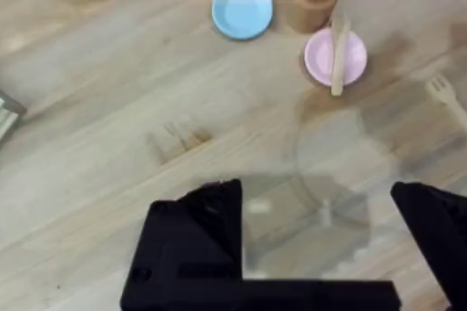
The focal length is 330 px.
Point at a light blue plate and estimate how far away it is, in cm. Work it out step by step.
Pixel: (242, 16)
Opposite edges: (213, 20), (270, 20)
Size in the image = 270 - 213 = 57 px
Physical size ~ 7.5 cm
Depth = focal length * physical size / size in the image = 330 * 7.5 / 57 = 43.4 cm
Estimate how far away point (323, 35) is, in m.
0.428
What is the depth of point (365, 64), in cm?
42.1
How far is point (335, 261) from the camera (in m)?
0.403
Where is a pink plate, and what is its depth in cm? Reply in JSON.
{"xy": [319, 45], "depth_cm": 42.9}
